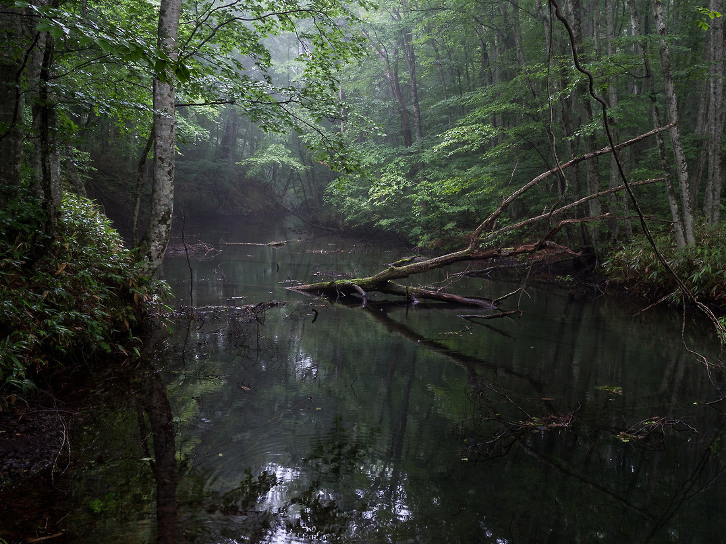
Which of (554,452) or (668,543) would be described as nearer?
(668,543)

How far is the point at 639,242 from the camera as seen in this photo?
419 inches

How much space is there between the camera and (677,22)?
14.7m

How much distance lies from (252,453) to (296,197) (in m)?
33.2

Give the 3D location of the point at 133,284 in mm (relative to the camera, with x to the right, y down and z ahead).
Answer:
(-2882, 152, 5800)

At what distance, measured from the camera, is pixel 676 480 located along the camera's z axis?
3.30 metres

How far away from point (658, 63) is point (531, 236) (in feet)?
19.9

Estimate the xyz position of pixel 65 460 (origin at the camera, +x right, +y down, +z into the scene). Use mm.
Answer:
(-2147, 1365, 3369)

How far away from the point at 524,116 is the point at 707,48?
5.69 metres

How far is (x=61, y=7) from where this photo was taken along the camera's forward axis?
3.32 m

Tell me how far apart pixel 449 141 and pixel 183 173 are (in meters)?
20.3

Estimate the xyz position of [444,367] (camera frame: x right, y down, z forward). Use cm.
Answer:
(114, 131, 605)

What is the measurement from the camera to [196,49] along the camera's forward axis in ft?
22.6

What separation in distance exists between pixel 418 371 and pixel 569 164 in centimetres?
369

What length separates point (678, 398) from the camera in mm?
4861

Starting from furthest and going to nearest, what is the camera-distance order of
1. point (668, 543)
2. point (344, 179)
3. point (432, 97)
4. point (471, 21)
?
point (432, 97) → point (471, 21) → point (344, 179) → point (668, 543)

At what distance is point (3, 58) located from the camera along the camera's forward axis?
472 centimetres

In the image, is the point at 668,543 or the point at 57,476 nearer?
the point at 668,543

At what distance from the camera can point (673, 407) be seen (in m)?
4.60

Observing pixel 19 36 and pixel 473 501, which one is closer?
pixel 473 501

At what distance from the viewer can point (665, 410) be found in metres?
4.53

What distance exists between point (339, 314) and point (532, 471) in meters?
5.82

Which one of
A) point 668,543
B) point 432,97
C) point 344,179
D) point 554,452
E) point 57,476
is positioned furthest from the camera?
point 432,97
